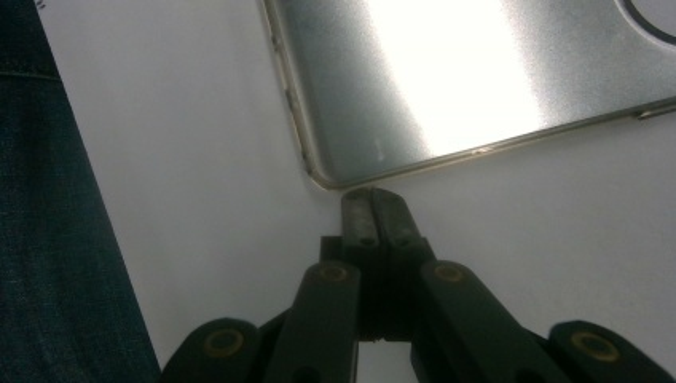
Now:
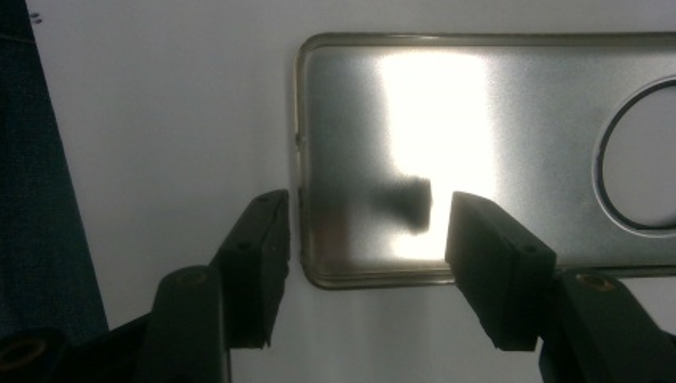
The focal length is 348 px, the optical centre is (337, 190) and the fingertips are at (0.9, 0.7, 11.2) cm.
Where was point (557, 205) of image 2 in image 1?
[583, 44]
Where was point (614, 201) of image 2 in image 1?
[656, 23]
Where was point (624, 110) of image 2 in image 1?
out of view
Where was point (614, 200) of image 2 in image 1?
[655, 21]
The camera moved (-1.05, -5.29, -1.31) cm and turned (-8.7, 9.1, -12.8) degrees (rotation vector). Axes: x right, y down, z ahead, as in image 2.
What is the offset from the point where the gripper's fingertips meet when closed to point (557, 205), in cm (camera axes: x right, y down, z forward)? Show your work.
Match in image 1: (583, 44)
Lens distortion: small
Corrected for the turn = (583, 44) rotated by (8.7, -9.1, 12.8) degrees = (550, 48)
Shift in y = 48 - 205 = -157 px
Pixels from centre = 48 - 190 = -142 px
Depth = (focal length * move down - pixels from centre * move ahead) / shift = (348 * (-5.29) - (-142) * (-1.31)) / (-157) = (-1840.92 - 186.02) / (-157) = -2026.94 / (-157) = 12.9 cm
Right of the camera = (x - centre x) * depth / focal length = (557 - 337) * 12.9 / 348 = 8.2 cm
Down from the camera = (y - centre y) * depth / focal length = (205 - 190) * 12.9 / 348 = 0.6 cm
Offset = (right, down, depth) - fingertips = (8.2, 0.6, 12.9) - (0.9, 0.7, 11.2) = (7.3, -0.1, 1.7) cm
Is that point where the fingertips would close? no
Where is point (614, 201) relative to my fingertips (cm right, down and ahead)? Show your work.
Match in image 1: (656, 23)
Lens distortion: small
Corrected for the turn = (656, 23) rotated by (8.7, -9.1, 12.8) degrees = (614, 47)
Shift in y = 47 - 201 = -154 px
Pixels from centre = 47 - 190 = -143 px
Depth = (focal length * move down - pixels from centre * move ahead) / shift = (348 * (-5.29) - (-143) * (-1.31)) / (-154) = (-1840.92 - 187.33) / (-154) = -2028.25 / (-154) = 13.2 cm
Right of the camera = (x - centre x) * depth / focal length = (614 - 337) * 13.2 / 348 = 10.5 cm
Down from the camera = (y - centre y) * depth / focal length = (201 - 190) * 13.2 / 348 = 0.4 cm
Offset = (right, down, depth) - fingertips = (10.5, 0.4, 13.2) - (0.9, 0.7, 11.2) = (9.6, -0.3, 2.0) cm
Is that point where the fingertips would close? no
